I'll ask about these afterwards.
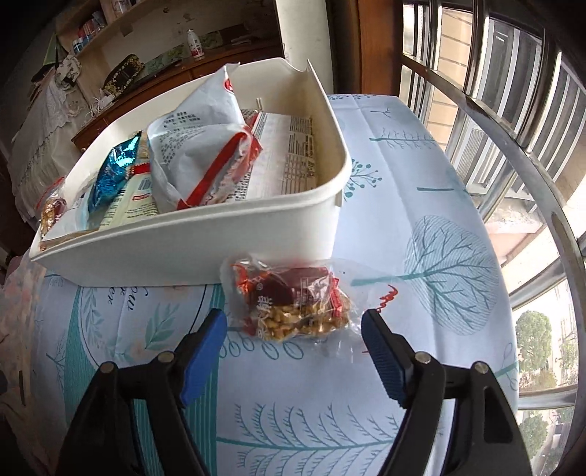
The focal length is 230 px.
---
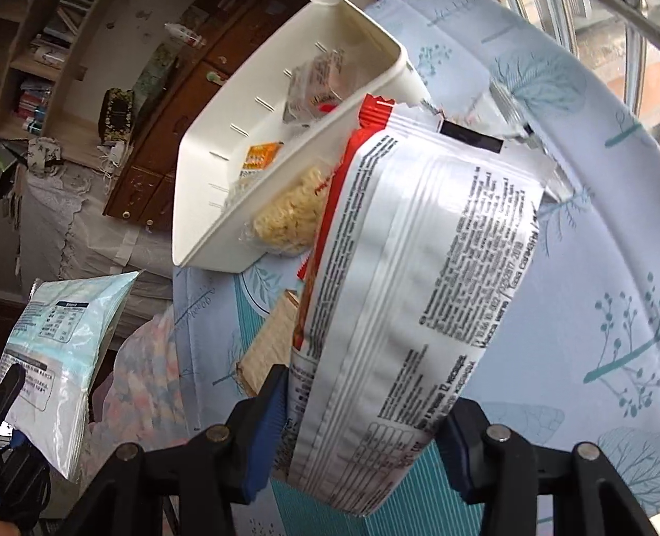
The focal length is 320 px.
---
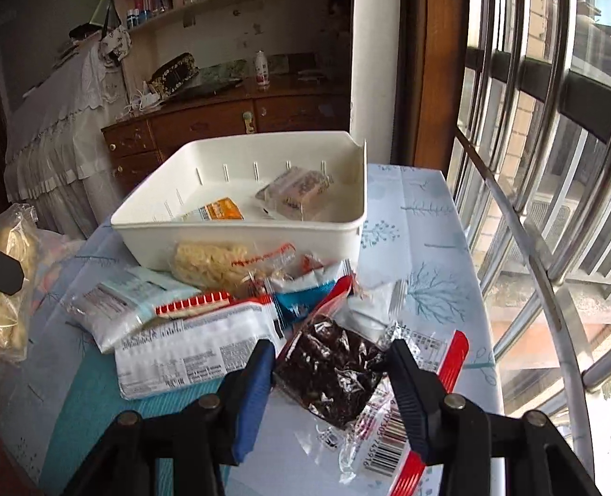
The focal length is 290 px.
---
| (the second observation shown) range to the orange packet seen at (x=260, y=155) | 38.8 cm |
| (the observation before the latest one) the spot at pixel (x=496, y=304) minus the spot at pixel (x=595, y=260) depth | -8.2 cm |
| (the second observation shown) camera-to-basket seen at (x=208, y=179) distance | 44.0 cm |
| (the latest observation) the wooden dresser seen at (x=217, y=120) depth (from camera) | 95.7 cm |
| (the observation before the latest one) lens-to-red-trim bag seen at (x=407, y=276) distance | 7.9 cm |
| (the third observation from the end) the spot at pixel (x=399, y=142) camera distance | 20.9 cm |
